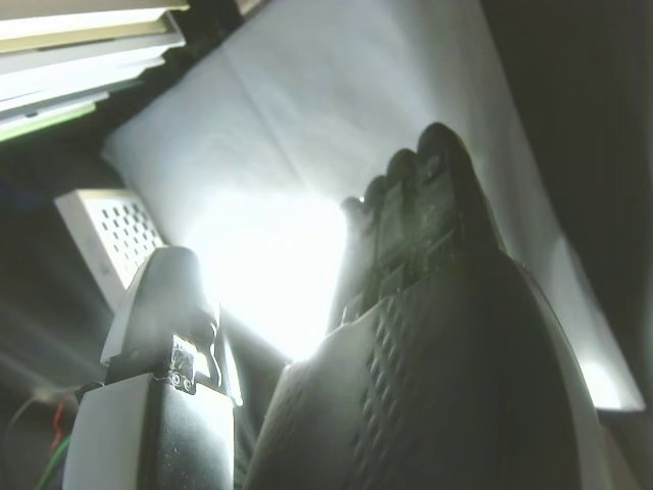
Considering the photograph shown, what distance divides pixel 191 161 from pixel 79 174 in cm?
20.9

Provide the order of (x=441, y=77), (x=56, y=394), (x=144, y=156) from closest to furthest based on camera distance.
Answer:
(x=441, y=77), (x=144, y=156), (x=56, y=394)

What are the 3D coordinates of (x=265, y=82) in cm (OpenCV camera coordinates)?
(-8.5, -18.2, 34.2)

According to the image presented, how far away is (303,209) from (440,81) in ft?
0.655

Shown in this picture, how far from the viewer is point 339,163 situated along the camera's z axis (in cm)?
36.1

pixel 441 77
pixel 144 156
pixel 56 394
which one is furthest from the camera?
pixel 56 394

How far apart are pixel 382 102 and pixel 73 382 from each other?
774mm

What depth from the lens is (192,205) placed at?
47.0cm

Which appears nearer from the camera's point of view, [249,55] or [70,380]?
[249,55]

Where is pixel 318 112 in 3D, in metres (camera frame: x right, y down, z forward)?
(-0.031, -0.149, 0.340)

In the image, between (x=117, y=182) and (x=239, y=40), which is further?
(x=117, y=182)

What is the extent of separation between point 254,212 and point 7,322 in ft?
1.699

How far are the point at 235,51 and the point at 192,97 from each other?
8.1 cm

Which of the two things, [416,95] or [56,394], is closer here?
[416,95]

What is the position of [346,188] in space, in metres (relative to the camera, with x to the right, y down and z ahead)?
(-0.003, -0.081, 0.374)

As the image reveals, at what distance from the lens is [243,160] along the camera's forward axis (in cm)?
40.1

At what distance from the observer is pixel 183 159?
1.419 feet

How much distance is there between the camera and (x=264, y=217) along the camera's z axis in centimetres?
43.5

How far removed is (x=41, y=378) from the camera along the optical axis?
614mm

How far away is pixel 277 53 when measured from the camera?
1.060 feet

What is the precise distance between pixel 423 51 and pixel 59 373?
0.815 m

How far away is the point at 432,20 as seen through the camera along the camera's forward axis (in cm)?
28.4

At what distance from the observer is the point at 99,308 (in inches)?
26.74
